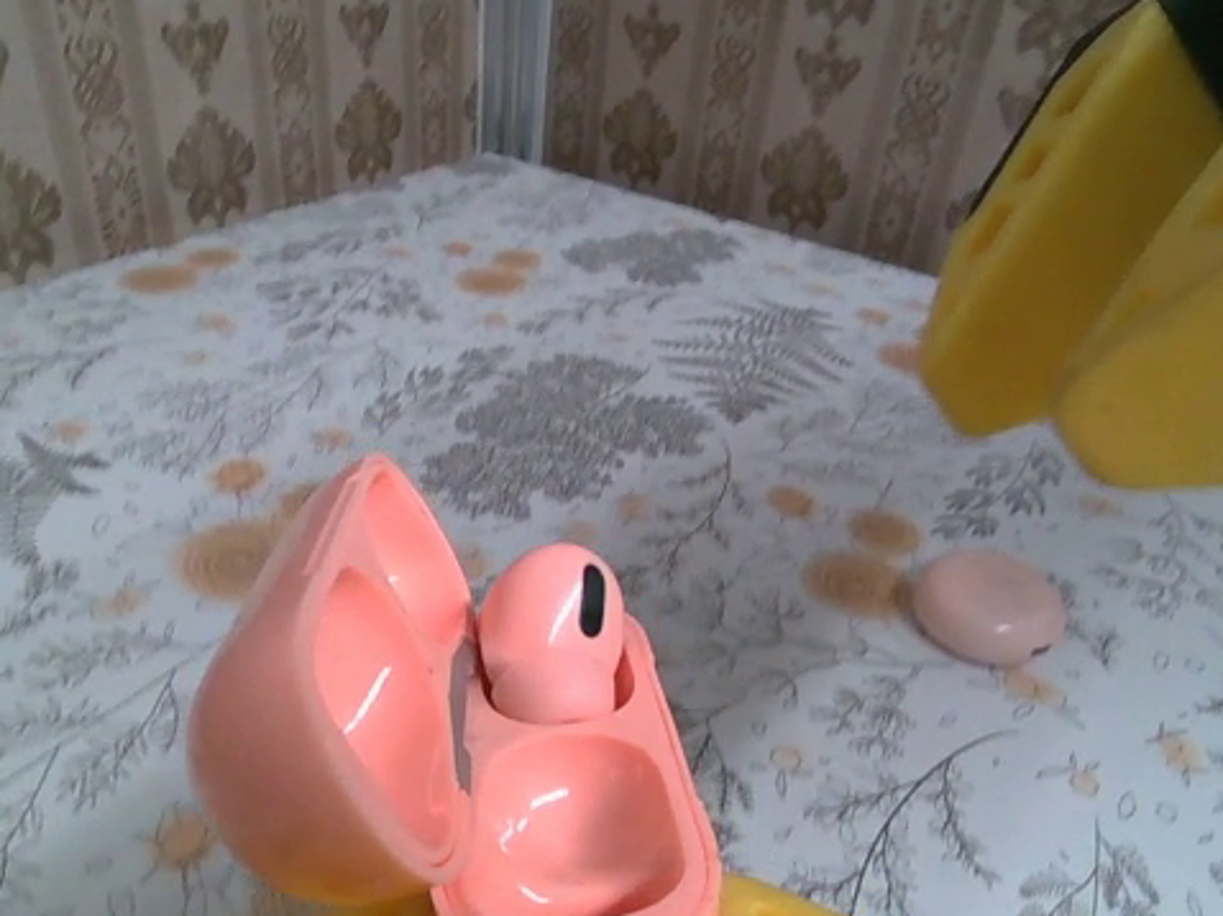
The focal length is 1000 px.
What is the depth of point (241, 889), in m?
0.245
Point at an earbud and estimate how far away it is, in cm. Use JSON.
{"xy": [548, 617], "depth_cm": 9.4}
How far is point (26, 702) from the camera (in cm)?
28.8
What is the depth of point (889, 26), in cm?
64.2
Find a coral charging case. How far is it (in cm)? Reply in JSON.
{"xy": [566, 866], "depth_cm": 7.8}
